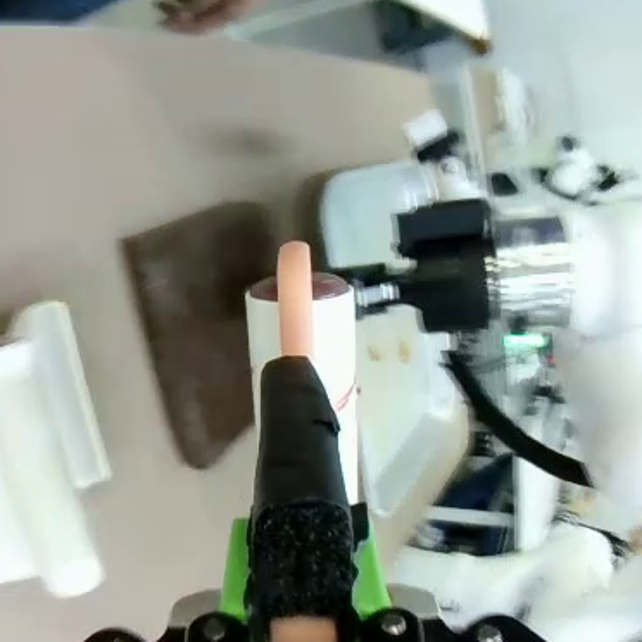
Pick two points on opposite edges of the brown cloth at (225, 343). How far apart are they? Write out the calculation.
True size ≈ 16.0 cm
Edge pixels: (192, 214), (247, 426)
Size in the image = √((247 − 192)² + (426 − 214)²) = 219 px
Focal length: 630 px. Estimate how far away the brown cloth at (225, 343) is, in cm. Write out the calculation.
Distance from the camera = focal length × true size / size in the image = 630 × 16.0 / 219 = 46.0 cm
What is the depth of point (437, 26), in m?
2.842
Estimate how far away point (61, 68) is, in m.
0.333
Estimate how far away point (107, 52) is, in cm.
36.1
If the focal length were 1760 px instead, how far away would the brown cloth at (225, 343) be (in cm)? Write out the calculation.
Distance from the camera = focal length × true size / size in the image = 1760 × 16.0 / 219 = 128.6 cm
